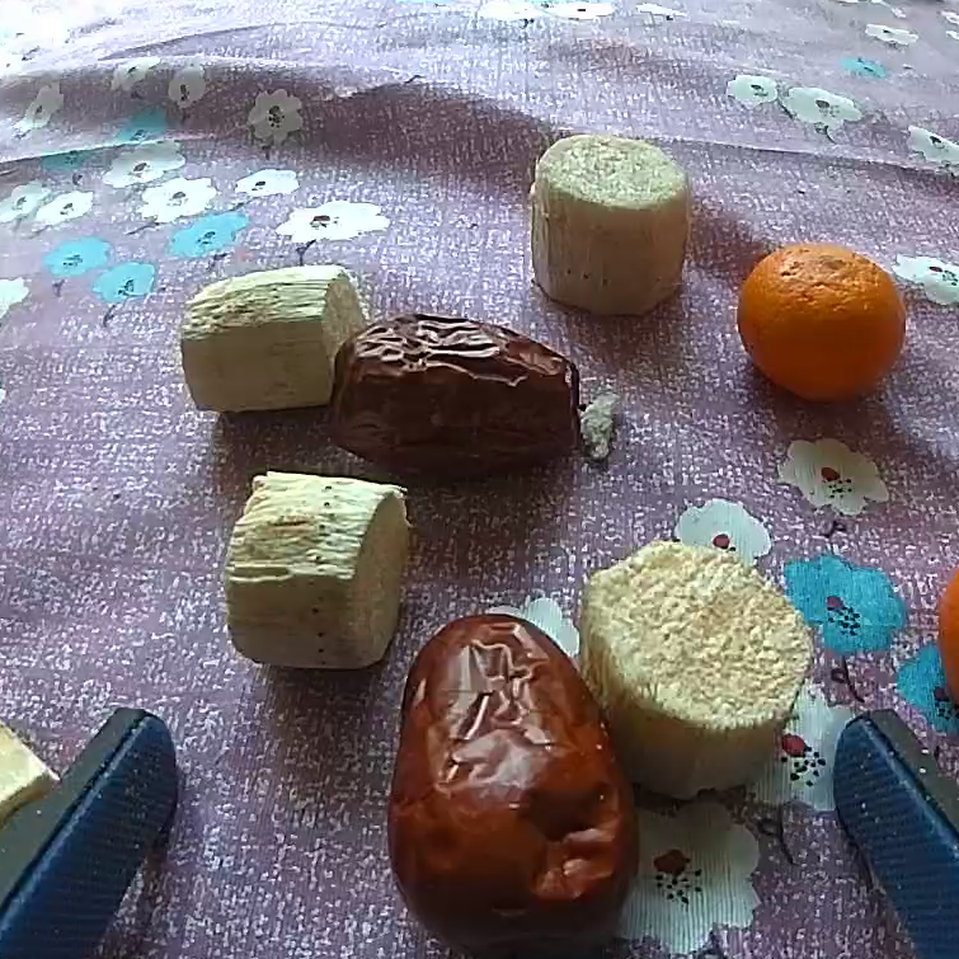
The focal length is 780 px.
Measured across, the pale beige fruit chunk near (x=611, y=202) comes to 3.4 centimeters.
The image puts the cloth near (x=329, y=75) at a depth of 21.2 centimeters.
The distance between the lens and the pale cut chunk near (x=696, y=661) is 9.8 centimeters.
